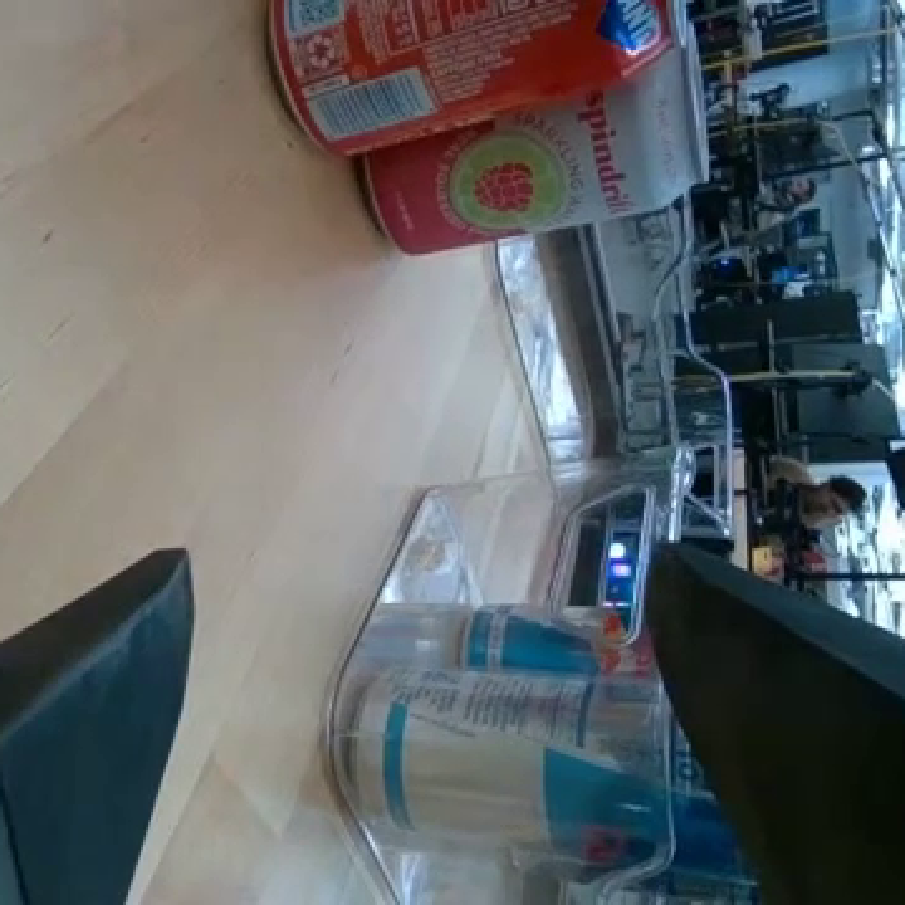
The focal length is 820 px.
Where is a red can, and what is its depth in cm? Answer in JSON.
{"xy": [403, 71], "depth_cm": 25.2}
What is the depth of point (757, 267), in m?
4.102
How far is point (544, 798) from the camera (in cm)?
24.8
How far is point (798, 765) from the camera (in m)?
0.076
